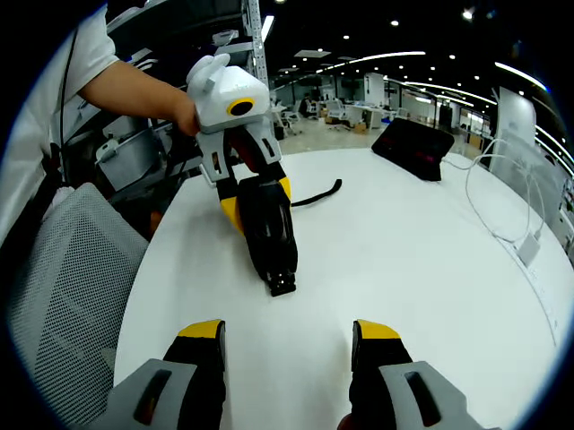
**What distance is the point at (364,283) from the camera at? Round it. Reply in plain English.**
About 7 inches from the camera.

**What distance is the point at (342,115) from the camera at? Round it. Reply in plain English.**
About 148 inches from the camera.

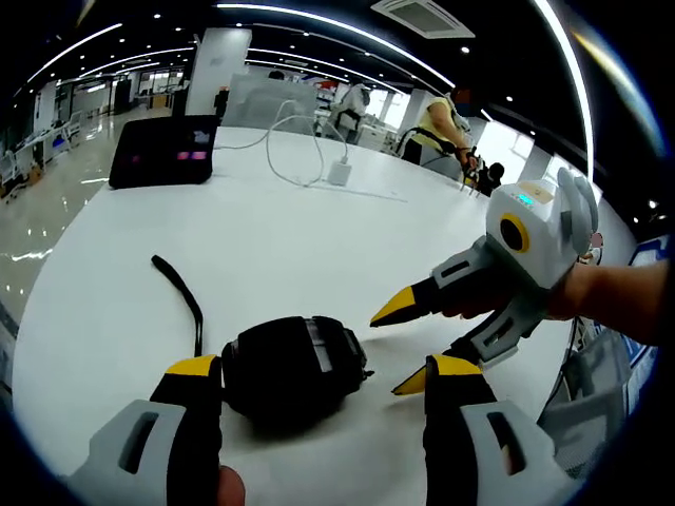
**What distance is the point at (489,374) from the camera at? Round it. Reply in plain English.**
About 8 inches from the camera.

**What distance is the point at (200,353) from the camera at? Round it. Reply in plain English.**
About 6 inches from the camera.

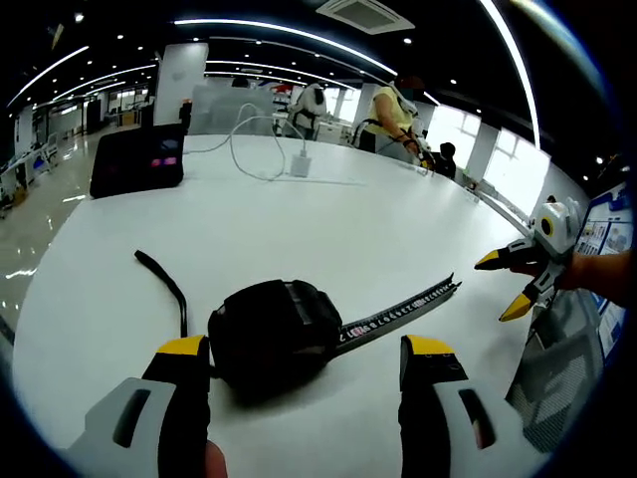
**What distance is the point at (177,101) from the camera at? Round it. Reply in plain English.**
About 118 inches from the camera.

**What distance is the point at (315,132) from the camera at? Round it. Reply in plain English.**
About 104 inches from the camera.

